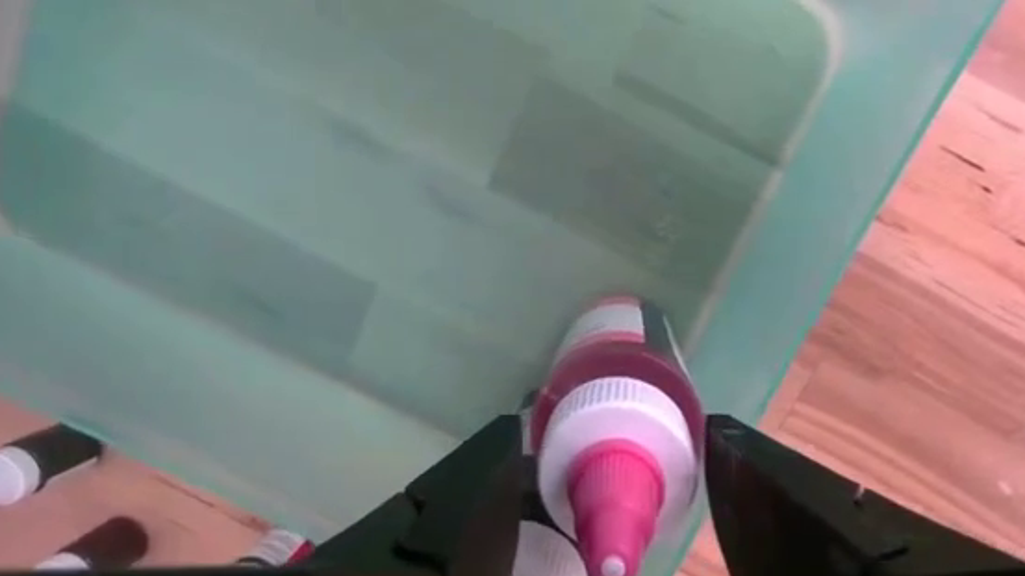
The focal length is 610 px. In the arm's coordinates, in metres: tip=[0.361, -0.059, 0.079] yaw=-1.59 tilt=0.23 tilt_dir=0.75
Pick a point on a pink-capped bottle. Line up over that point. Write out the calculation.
Pink-capped bottle: at (612, 436)
Where the gripper would land: (620, 439)
Error right in the image ≈ -0.001 m
Error up in the image ≈ 0.002 m
Image right, in the arm's axes = (cos(yaw), sin(yaw)) = (cos(-1.59), sin(-1.59)) = (-0.019, -1.000)
Image up, in the arm's axes = (-sin(yaw), cos(yaw)) = (1.000, -0.019)
Move = error right × image right + error up × image up = -0.001 × (-0.019, -1.000) + 0.002 × (1.000, -0.019) = (0.002, 0.001) m
Goal = tip + move = (0.361, -0.059) + (0.002, 0.001) = (0.363, -0.058) m
Length of the move = √(0.002² + 0.001²) = 0.002 m
Lined up to begin with (within 0.02 m)? 0.002 < 0.02, so yes
